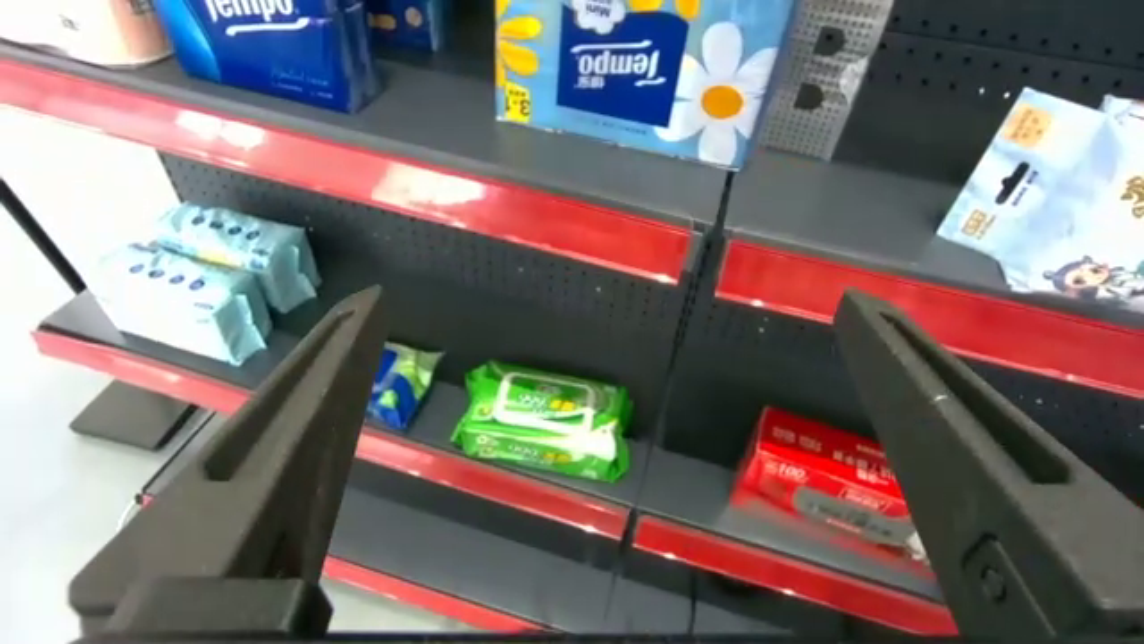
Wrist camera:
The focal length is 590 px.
the green wipes pack near (546, 419) how wide
1: 6 inches
2: 4 inches
2
What is the Euclidean distance between the green wipes pack near (546, 419) and the red box near (815, 467)?
1: 11 inches
2: 17 inches
1
What is the real-world size of the green wipes pack near (546, 419) at its longest?
1: 14 inches
2: 7 inches
3: 20 inches
4: 10 inches
2
How far does the red box near (815, 467) lie from the point of view of this shot?
1: 24 inches
2: 11 inches
1
Find the distance between the green wipes pack near (546, 419) and the camera.
1: 26 inches
2: 45 inches
1
